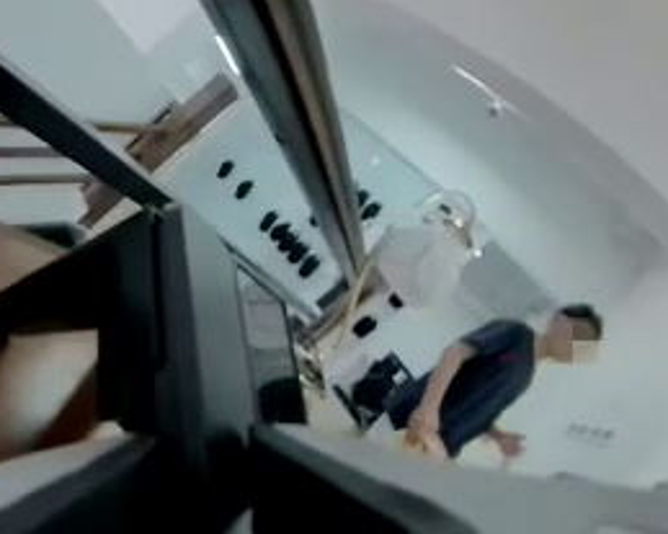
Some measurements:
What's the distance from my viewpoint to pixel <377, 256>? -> It's roughly 70.6 cm from the lens.
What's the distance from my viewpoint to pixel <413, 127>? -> It's roughly 378.1 cm from the lens.
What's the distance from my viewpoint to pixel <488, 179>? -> It's roughly 364.5 cm from the lens.
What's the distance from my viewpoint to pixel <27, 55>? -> It's roughly 119.1 cm from the lens.
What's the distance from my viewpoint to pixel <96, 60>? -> It's roughly 152.6 cm from the lens.
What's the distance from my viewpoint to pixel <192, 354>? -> It's roughly 10.3 cm from the lens.
